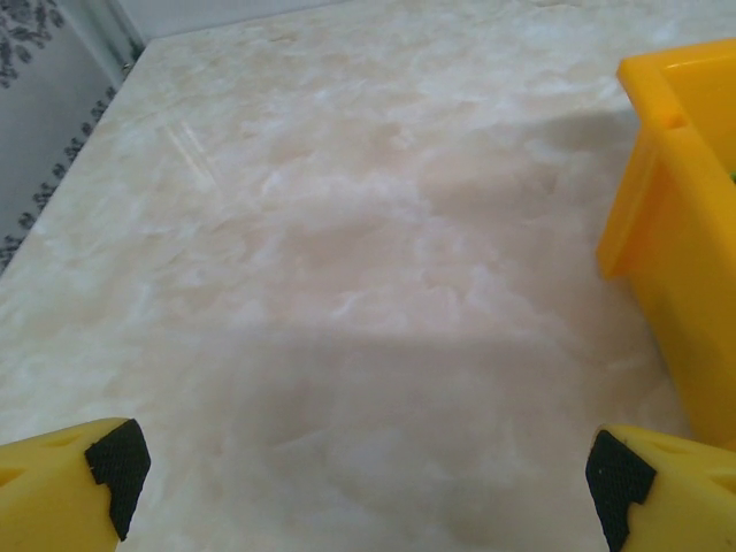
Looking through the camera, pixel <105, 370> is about 22.4cm away.
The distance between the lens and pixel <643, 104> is 13.7cm.
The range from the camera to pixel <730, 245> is 10.5cm.
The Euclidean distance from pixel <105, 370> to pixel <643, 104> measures 25.2cm.
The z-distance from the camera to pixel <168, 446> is 19.4cm.
